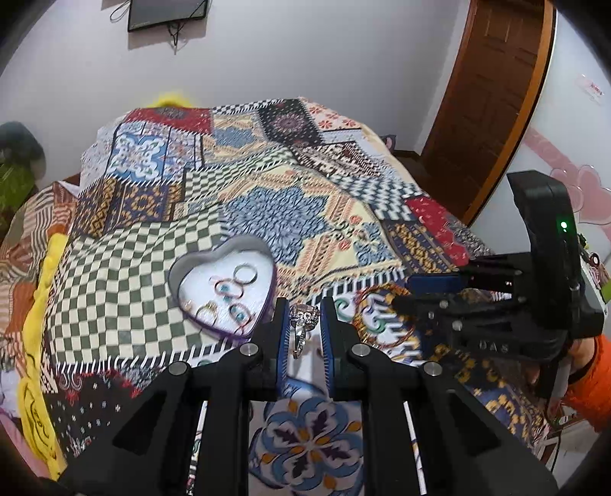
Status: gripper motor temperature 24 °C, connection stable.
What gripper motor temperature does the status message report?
24 °C
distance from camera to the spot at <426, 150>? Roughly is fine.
I'd say 1842 mm.
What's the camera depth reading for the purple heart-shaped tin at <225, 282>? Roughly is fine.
It's roughly 198 mm from the lens.
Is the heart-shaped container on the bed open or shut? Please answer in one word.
Open
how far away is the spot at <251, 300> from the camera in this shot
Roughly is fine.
About 186 mm.
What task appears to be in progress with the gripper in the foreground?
Handling small jewellery
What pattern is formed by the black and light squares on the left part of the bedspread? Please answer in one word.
Checkered
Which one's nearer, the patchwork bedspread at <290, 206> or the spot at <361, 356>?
The spot at <361, 356> is in front.
